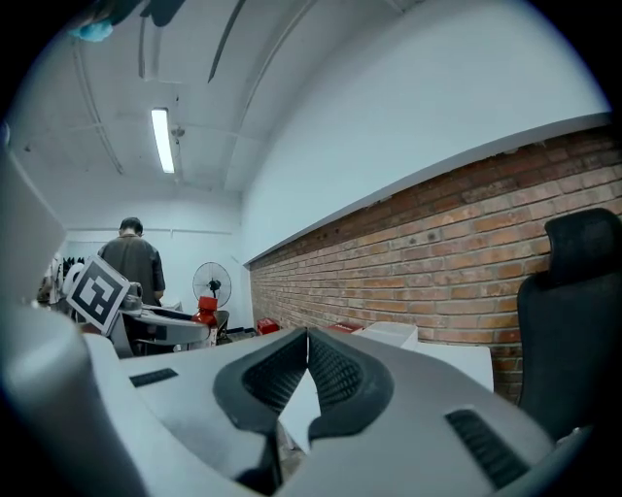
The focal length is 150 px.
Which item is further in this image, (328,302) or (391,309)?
(328,302)

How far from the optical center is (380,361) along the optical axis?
61 millimetres

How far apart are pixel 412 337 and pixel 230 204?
11.591 ft

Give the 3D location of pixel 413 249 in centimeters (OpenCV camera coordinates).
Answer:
(43.8, -0.4, 55.6)

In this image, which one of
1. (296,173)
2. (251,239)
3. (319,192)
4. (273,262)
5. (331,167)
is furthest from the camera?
(251,239)

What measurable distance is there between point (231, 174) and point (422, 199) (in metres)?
3.065

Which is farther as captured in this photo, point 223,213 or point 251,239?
point 223,213

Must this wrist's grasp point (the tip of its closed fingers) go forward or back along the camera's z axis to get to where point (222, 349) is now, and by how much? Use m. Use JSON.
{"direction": "back", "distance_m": 0.040}

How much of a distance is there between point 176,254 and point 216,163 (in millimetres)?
1837

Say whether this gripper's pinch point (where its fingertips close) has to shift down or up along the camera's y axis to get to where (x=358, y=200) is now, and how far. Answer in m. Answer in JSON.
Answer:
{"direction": "up", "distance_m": 0.285}

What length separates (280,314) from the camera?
1589 millimetres

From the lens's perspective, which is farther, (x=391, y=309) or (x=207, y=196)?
(x=207, y=196)

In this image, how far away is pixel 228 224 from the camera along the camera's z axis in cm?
280.4

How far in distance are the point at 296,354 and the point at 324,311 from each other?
38.57 inches

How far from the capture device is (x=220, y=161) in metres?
2.163

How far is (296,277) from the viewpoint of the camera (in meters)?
1.315

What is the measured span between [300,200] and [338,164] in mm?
391

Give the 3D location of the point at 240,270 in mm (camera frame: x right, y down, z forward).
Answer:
(-1406, 386, 2741)

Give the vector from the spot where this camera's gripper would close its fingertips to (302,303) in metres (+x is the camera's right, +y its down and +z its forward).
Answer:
(-0.067, 0.400, 1.119)

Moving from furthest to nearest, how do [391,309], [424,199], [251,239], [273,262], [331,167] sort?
[251,239]
[273,262]
[331,167]
[391,309]
[424,199]

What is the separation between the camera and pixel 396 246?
62.1 centimetres

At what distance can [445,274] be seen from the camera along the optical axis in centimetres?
44.3

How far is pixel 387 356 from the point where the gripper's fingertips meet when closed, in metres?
0.064

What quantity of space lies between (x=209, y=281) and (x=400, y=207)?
9.050 feet

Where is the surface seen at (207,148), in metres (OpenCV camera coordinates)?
(-1.680, -1.671, 1.793)

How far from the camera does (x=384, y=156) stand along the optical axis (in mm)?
508

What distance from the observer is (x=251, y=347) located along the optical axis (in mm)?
76
